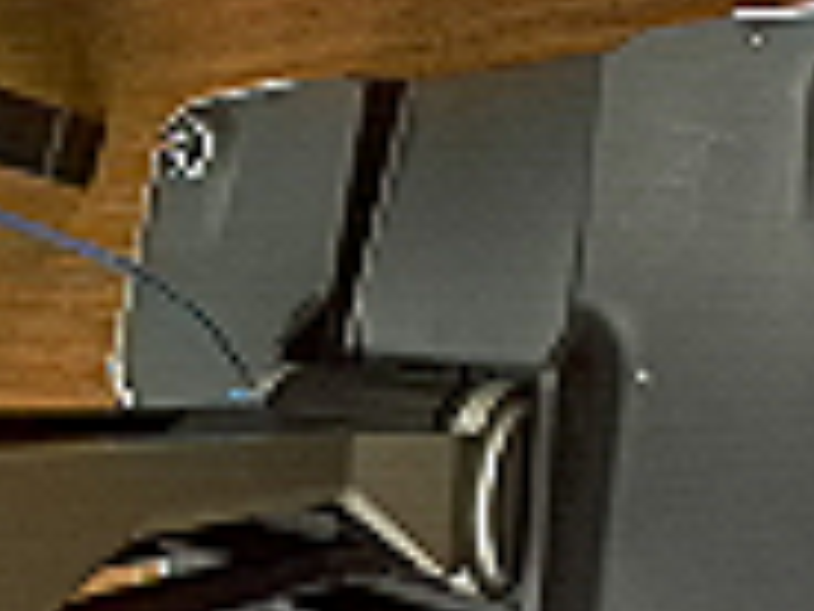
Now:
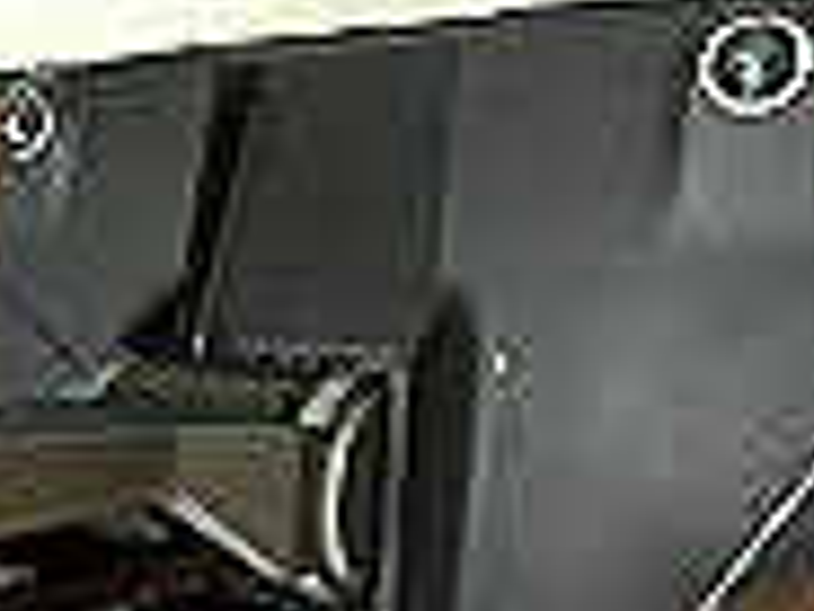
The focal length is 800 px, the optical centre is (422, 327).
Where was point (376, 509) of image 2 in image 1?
[524, 512]
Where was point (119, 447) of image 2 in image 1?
[307, 447]
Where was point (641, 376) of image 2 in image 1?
[789, 392]
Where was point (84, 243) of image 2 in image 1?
[242, 259]
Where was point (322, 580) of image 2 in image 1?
[473, 578]
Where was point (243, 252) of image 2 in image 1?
[388, 267]
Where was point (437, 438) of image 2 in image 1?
[582, 448]
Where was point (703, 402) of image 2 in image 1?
out of view
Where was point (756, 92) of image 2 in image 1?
out of view
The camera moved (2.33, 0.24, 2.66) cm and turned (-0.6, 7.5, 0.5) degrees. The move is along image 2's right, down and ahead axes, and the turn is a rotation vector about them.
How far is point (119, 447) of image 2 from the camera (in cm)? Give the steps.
Match in image 1: (307, 447)
Lens distortion: small
Corrected for the turn = (307, 447) rotated by (0.6, -7.5, -0.5) degrees = (199, 443)
Parallax in x = 199 - 119 = 80 px
Pixels from centre = 199 - 422 = -223 px
Depth = (focal length * move right - pixels from centre * move ahead) / parallax = (800 * 2.33 - (-223) * 2.66) / 80 = (1864 - (-593.18)) / 80 = 2457.18 / 80 = 30.7 cm
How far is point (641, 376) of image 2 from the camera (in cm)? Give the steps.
Match in image 1: (789, 392)
Lens distortion: small
Corrected for the turn = (789, 392) rotated by (0.6, -7.5, -0.5) degrees = (669, 378)
Parallax in x = 669 - 641 = 28 px
Pixels from centre = 669 - 422 = 247 px
Depth = (focal length * move right - pixels from centre * move ahead) / parallax = (800 * 2.33 - 247 * 2.66) / 28 = (1864 - 657.02) / 28 = 1206.98 / 28 = 43.1 cm
